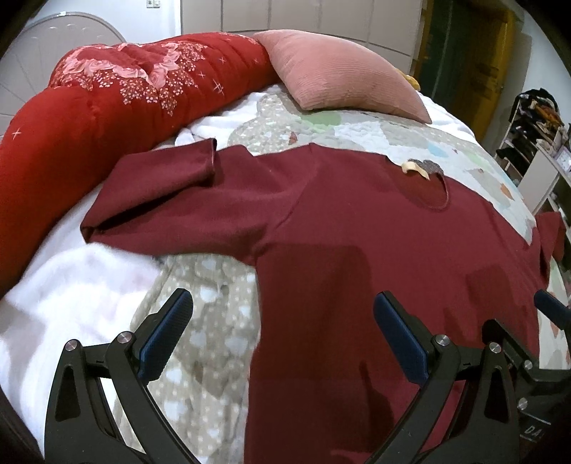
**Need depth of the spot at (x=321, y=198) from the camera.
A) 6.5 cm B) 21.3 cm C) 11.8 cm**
B)

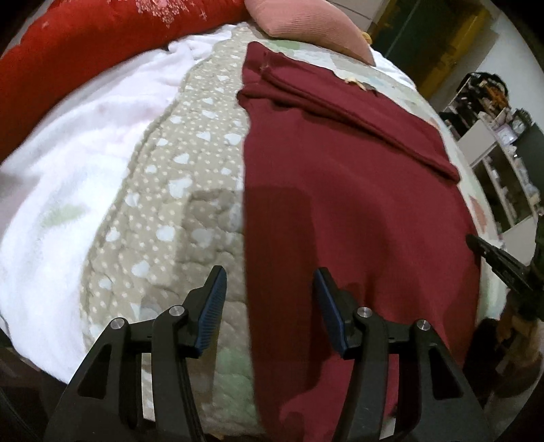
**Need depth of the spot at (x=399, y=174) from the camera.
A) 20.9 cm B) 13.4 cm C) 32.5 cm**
A)

